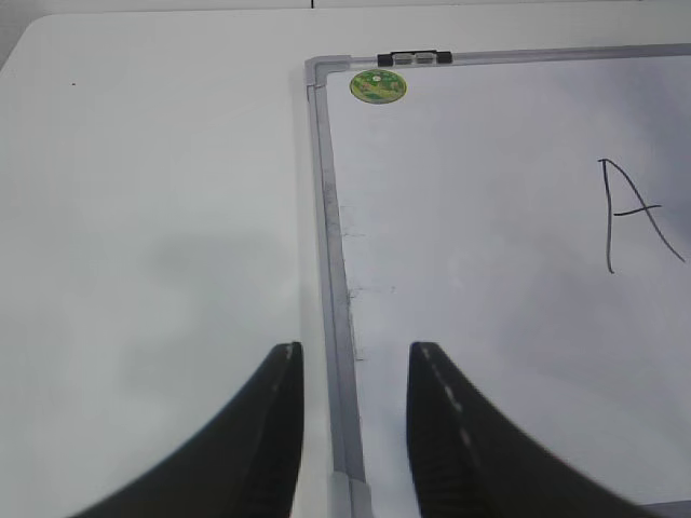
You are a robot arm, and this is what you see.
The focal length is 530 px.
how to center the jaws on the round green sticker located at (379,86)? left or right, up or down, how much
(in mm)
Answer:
right: 27, then up: 31
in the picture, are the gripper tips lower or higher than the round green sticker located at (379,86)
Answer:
lower
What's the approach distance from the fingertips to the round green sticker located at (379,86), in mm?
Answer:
428
